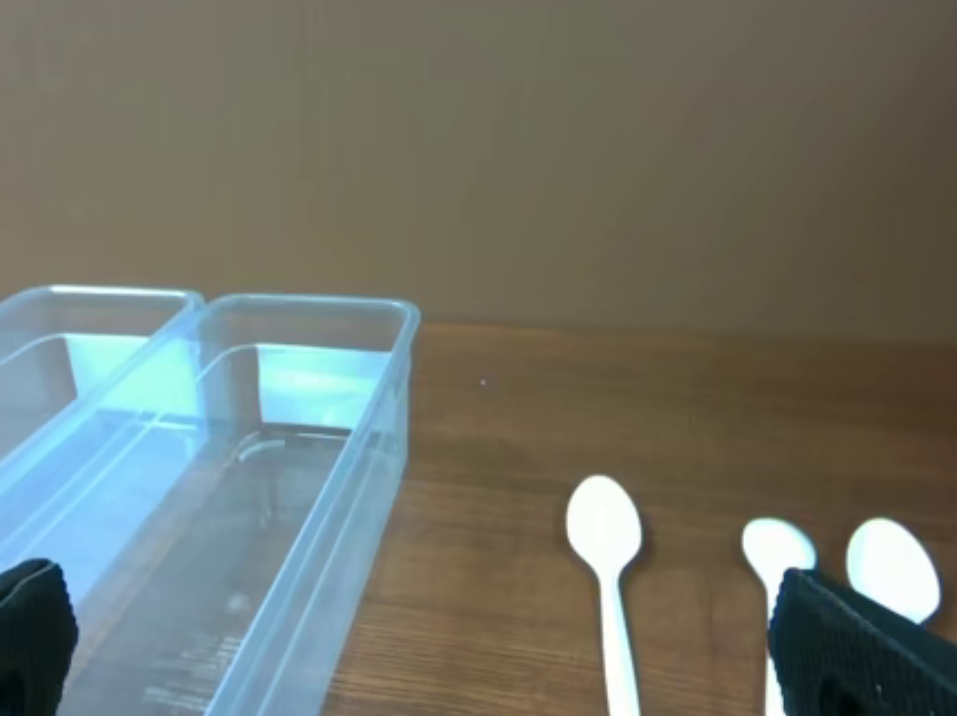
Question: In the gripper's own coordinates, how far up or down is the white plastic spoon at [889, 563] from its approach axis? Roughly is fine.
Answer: 17 cm down

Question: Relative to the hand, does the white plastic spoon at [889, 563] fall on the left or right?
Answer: right

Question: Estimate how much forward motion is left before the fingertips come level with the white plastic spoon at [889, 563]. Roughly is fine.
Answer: 19 cm

